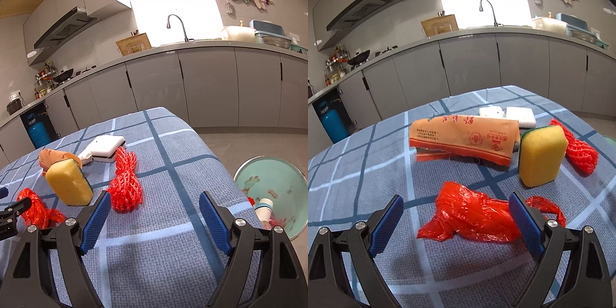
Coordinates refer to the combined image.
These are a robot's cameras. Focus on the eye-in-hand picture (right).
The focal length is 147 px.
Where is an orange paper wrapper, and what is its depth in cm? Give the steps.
Location: (463, 139)
Edges: (463, 156), (465, 115)
Size in the image = sqrt((465 - 463)^2 + (156 - 115)^2) = 41 px
True size: about 5.7 cm
Depth = focal length * true size / size in the image = 147 * 5.7 / 41 = 20.4 cm
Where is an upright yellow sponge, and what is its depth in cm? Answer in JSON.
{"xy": [540, 156], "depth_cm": 12.9}
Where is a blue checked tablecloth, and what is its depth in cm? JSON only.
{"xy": [350, 180], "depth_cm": 23.7}
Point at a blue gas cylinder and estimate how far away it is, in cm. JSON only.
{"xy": [332, 120], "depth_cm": 123.0}
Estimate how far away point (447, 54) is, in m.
0.93
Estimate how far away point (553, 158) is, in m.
0.13
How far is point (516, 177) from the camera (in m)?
0.18
